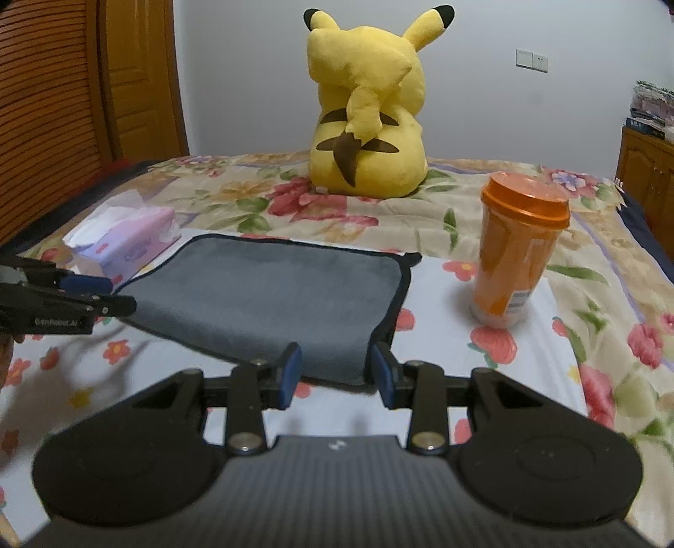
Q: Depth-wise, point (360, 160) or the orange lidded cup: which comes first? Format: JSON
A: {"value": "orange lidded cup"}
